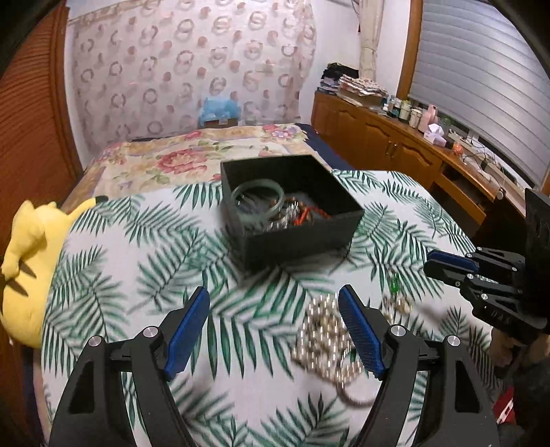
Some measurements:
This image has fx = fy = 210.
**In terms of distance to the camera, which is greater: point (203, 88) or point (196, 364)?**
point (203, 88)

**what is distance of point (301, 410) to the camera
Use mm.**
about 123 mm

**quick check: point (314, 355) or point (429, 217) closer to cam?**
point (314, 355)

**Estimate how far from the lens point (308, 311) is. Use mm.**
about 183 mm

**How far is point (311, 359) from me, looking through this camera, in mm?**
about 150 mm

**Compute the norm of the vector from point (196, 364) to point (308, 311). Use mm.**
about 110 mm

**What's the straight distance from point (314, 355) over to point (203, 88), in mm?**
about 2047 mm

